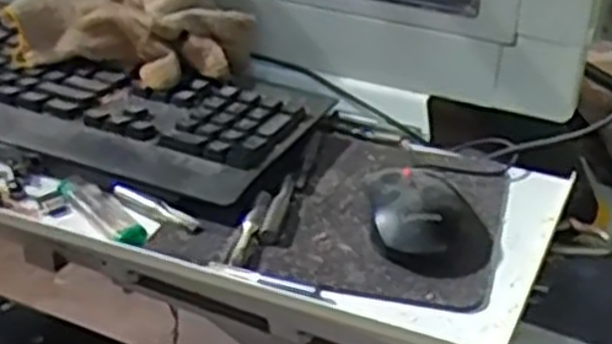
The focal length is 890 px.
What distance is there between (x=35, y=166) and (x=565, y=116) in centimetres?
39.8

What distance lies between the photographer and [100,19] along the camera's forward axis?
0.736 metres

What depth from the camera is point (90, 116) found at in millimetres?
679

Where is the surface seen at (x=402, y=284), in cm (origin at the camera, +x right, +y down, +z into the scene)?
(6.0, 6.9, 54.8)

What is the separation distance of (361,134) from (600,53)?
0.412 metres

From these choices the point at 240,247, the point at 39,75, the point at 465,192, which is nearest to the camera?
the point at 240,247

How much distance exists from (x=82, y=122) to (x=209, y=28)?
125mm

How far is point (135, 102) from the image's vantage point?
70.2 cm

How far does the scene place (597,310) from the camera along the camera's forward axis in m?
0.727

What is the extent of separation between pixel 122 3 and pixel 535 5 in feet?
1.128

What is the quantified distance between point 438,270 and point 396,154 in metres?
0.148

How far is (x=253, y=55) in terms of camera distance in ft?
2.444

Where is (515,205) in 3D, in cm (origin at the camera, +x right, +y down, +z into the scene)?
(15.0, 2.4, 62.6)

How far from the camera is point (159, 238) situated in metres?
0.604

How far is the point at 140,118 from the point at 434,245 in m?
0.248

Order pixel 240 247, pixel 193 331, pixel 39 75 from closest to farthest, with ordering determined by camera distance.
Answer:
pixel 240 247
pixel 39 75
pixel 193 331

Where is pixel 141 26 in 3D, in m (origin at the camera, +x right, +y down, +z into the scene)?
(-0.131, -0.117, 0.739)

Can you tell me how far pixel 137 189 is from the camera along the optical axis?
0.633 meters

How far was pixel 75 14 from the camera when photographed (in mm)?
718

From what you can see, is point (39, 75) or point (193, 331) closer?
point (39, 75)

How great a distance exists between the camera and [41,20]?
29.70 inches

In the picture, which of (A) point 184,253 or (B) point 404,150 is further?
(B) point 404,150

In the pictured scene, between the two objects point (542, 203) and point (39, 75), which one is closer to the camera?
point (542, 203)
